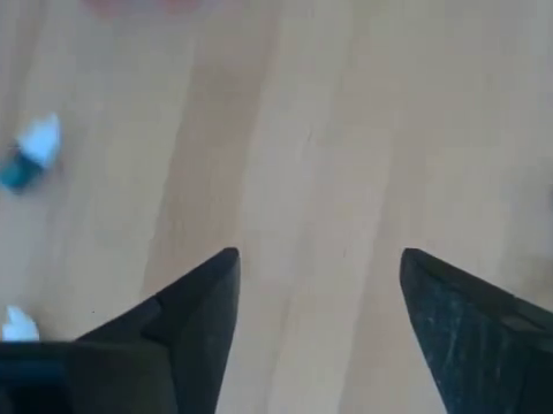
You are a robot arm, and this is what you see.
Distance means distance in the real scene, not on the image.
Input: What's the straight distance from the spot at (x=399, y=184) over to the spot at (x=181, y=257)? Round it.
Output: 15 centimetres
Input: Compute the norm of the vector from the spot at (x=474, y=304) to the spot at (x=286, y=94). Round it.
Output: 20 centimetres
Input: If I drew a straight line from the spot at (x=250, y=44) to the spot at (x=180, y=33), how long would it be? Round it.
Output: 4 centimetres
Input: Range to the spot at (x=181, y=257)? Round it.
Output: 23 centimetres
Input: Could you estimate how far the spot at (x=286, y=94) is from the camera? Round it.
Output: 24 centimetres
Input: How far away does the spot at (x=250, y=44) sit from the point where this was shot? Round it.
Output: 24 centimetres
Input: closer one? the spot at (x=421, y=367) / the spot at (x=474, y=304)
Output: the spot at (x=474, y=304)
